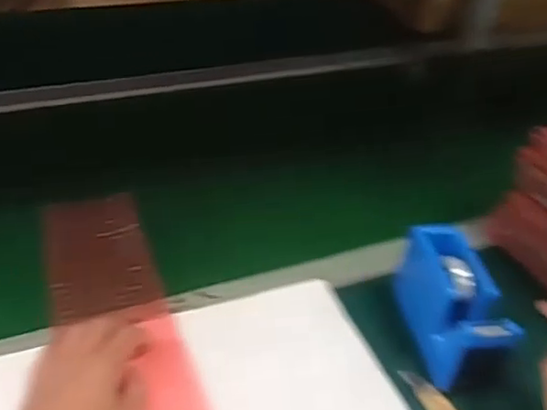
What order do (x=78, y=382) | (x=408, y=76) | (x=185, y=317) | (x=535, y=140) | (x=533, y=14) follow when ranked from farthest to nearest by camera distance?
(x=533, y=14), (x=408, y=76), (x=535, y=140), (x=185, y=317), (x=78, y=382)

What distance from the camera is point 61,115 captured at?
0.89m

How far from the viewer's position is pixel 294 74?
101.9 centimetres

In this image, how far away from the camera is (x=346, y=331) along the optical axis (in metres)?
0.55

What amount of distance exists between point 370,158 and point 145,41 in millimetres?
1267

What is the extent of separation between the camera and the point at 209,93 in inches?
39.80

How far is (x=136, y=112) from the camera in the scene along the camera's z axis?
96.0 cm

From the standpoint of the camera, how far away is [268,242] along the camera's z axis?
3.397 ft

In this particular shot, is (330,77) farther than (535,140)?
Yes

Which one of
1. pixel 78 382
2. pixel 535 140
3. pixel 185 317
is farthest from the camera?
pixel 535 140

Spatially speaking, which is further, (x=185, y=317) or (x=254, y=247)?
(x=254, y=247)

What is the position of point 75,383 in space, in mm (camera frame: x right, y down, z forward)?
(-143, 128, 442)

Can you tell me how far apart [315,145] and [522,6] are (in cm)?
69.6

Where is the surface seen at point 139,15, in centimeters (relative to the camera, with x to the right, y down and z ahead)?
(-43.7, -62.1, 196.3)

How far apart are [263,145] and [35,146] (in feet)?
1.20

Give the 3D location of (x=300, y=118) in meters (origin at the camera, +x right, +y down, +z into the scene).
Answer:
(0.044, -0.146, 1.023)

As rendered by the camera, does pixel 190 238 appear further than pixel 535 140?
Yes

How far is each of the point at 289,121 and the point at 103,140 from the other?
0.31 meters

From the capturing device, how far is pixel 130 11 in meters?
1.97

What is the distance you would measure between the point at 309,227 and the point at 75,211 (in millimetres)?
472

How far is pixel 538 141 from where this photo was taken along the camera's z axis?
0.62 metres

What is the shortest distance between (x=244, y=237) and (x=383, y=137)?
0.28 meters

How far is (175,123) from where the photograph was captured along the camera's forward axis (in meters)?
0.99
